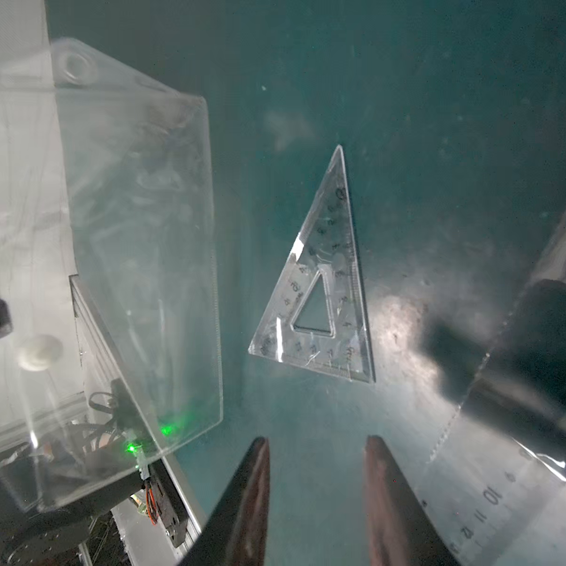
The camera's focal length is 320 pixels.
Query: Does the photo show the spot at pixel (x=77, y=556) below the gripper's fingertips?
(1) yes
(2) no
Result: 1
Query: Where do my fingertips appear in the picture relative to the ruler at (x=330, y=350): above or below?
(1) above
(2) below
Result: 2
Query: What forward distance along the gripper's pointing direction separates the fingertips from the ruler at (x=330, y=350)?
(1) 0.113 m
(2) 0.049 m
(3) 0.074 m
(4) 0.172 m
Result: 2
